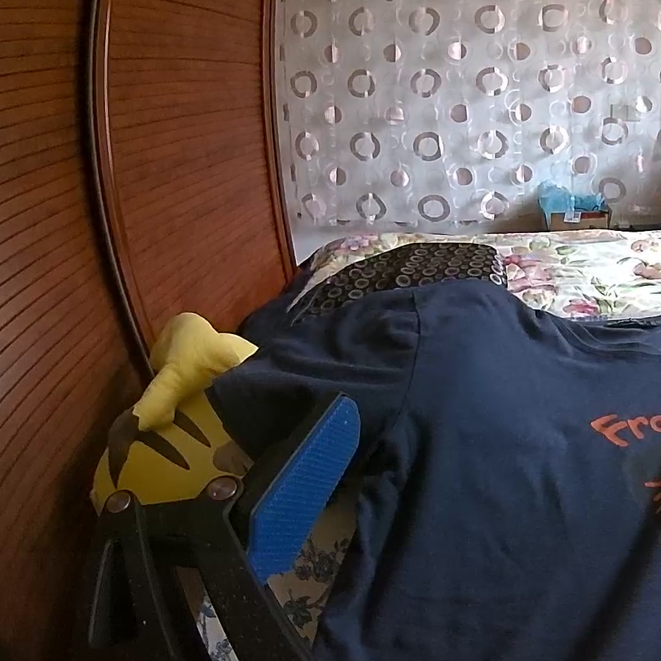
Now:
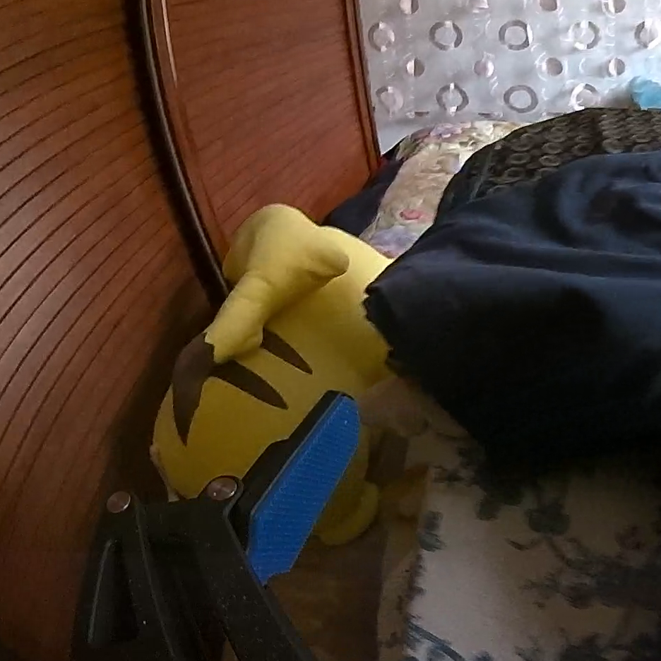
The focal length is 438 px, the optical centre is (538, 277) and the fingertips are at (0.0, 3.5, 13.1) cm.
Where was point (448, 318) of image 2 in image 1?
[246, 405]
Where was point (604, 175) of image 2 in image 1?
[379, 306]
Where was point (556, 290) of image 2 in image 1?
[297, 389]
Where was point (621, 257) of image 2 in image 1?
[355, 368]
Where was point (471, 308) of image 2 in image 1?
[255, 396]
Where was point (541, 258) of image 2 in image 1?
[310, 367]
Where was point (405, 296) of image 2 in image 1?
[225, 391]
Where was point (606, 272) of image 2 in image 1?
[342, 378]
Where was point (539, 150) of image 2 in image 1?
[351, 285]
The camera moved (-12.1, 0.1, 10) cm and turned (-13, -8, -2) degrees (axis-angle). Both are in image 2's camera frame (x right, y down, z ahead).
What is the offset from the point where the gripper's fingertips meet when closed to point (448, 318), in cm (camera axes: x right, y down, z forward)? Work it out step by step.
Match in image 1: (246, 405)
Lens distortion: too large to triangulate
Estimated depth ≈ 15.7 cm
Right of the camera = (x − centre x) × depth ÷ focal length = (448 − 538) × 15.7 ÷ 438 = -3.2 cm
Down from the camera = (y − centre y) × depth ÷ focal length = (318 − 277) × 15.7 ÷ 438 = 1.5 cm
From the fingertips = (right, down, depth) − fingertips = (-3.2, 1.5, 15.7) − (0.0, 3.5, 13.1) = (-3.2, -2.0, 2.6) cm
Between the fingers? no
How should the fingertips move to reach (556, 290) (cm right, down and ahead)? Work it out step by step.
Match in image 1: (297, 389)
Lens distortion: too large to triangulate
Estimated depth ≈ 15.9 cm
Right of the camera = (x − centre x) × depth ÷ focal length = (556 − 538) × 15.9 ÷ 438 = 0.7 cm
Down from the camera = (y − centre y) × depth ÷ focal length = (290 − 277) × 15.9 ÷ 438 = 0.5 cm
From the fingertips = (right, down, depth) − fingertips = (0.7, 0.5, 15.9) − (0.0, 3.5, 13.1) = (0.7, -3.0, 2.8) cm
Between the fingers? no
